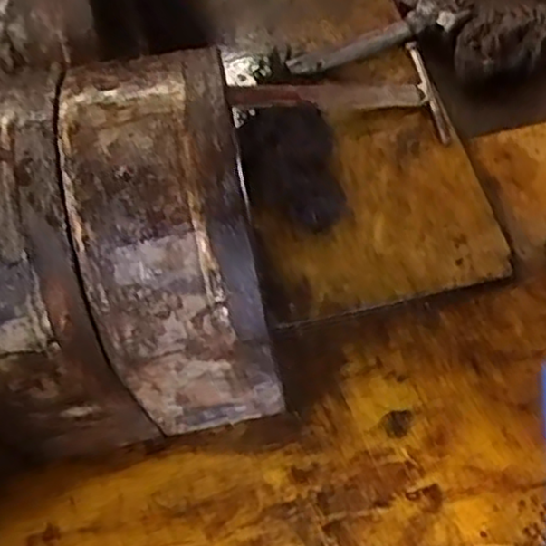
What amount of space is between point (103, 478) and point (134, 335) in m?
0.179

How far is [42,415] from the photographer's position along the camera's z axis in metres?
0.459

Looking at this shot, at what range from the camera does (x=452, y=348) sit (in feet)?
1.880

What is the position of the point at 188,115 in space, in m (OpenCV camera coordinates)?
(-0.045, -0.086, 0.396)

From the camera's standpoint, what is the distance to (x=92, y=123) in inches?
15.68

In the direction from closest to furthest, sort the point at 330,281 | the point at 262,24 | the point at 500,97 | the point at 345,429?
the point at 345,429, the point at 330,281, the point at 500,97, the point at 262,24

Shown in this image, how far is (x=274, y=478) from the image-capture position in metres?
0.521

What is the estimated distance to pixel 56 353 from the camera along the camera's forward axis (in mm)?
409

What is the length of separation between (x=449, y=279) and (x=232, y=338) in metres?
0.262

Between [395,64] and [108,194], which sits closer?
[108,194]

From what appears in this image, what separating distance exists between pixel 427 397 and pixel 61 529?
0.282 meters

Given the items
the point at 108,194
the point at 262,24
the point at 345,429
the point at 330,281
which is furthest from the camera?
the point at 262,24

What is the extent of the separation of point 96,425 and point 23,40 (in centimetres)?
27.9

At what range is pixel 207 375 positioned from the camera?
0.454 meters

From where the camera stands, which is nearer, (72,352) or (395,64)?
(72,352)

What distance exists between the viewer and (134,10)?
78.6 centimetres

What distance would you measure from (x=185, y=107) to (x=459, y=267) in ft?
1.029

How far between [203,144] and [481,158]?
387 millimetres

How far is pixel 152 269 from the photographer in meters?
0.392

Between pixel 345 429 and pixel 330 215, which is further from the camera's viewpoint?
pixel 330 215

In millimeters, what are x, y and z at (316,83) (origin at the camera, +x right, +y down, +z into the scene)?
(46, -199, 745)

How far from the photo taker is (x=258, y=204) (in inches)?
25.37

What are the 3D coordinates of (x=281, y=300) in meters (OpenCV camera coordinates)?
(0.008, 0.023, 0.611)
